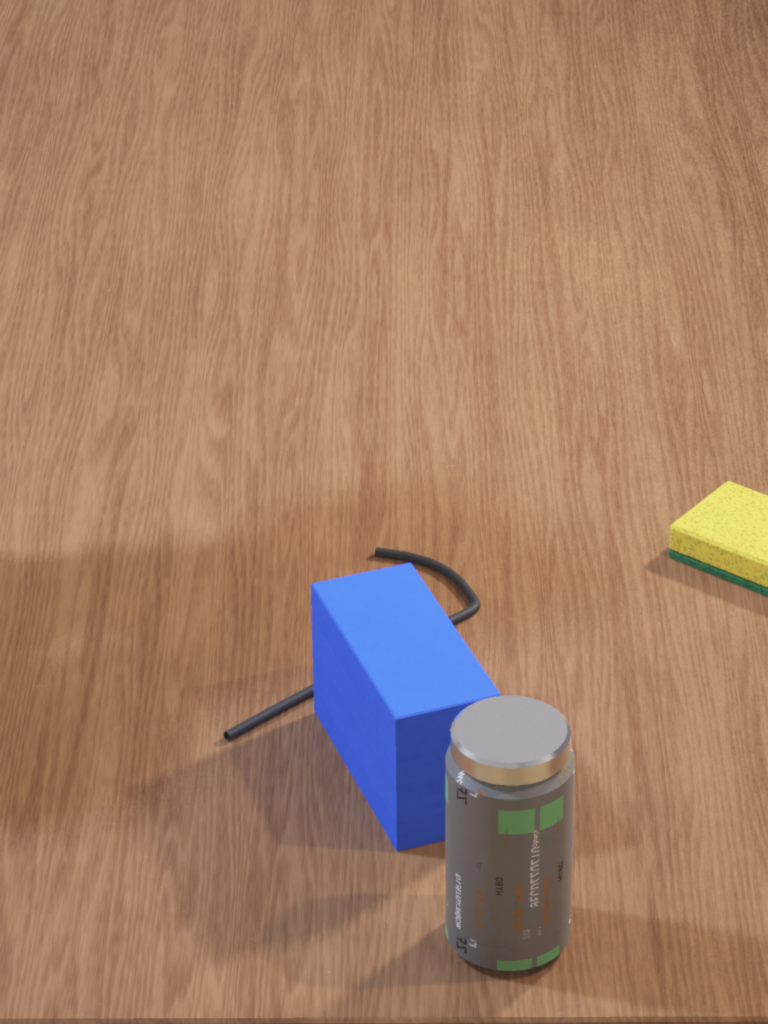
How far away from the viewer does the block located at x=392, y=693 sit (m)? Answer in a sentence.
The camera is separated from the block located at x=392, y=693 by 1.68 m.
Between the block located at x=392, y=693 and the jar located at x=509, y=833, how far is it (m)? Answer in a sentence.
The real-world distance between the jar located at x=509, y=833 and the block located at x=392, y=693 is approximately 0.14 m.
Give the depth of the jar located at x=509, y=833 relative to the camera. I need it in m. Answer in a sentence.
The picture puts the jar located at x=509, y=833 at a depth of 1.57 m.
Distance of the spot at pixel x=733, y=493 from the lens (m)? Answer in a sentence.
The spot at pixel x=733, y=493 appears at a camera distance of 1.98 m.
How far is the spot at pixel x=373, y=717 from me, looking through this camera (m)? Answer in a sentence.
Seen from the camera, the spot at pixel x=373, y=717 lies at a depth of 1.70 m.
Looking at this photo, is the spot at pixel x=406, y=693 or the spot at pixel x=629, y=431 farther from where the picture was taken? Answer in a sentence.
For the spot at pixel x=406, y=693 versus the spot at pixel x=629, y=431, the deeper object is the spot at pixel x=629, y=431.
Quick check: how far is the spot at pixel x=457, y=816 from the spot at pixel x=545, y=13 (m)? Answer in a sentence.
Going straight from the spot at pixel x=457, y=816 to the spot at pixel x=545, y=13 covers 1.28 m.
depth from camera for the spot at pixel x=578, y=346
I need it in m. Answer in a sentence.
Measured from the camera, the spot at pixel x=578, y=346 is 2.20 m away.
